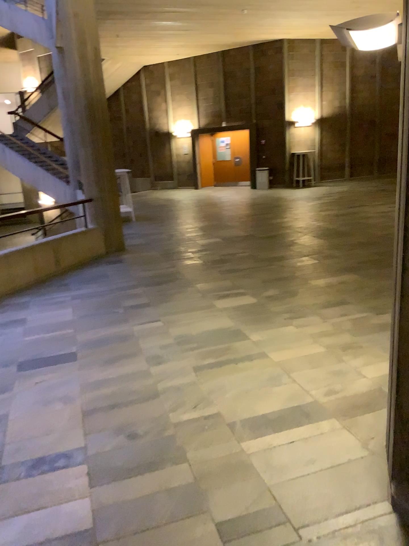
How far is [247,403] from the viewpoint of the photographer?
9.39 ft

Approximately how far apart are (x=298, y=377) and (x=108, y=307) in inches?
94.0

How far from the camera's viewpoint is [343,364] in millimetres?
3254

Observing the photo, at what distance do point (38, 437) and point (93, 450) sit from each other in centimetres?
39

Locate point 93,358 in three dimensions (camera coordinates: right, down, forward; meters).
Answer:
(-0.88, 0.73, 3.63)

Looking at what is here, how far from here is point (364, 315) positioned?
162 inches

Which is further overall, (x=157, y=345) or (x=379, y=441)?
(x=157, y=345)

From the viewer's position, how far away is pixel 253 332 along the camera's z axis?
12.9 feet

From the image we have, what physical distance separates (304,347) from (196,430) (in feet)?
4.31

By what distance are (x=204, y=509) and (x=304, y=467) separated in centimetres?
55

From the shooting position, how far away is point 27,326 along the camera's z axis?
14.5ft

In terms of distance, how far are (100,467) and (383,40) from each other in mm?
2997

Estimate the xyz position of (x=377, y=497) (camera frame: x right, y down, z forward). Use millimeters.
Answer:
(784, 1038, 2047)

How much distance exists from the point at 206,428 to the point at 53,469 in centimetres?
85

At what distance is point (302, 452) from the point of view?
2367 millimetres

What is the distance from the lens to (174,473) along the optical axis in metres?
2.28

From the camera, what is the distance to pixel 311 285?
4973mm

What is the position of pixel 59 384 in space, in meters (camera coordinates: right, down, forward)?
(-1.04, 0.84, 3.26)

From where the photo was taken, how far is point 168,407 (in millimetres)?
2873
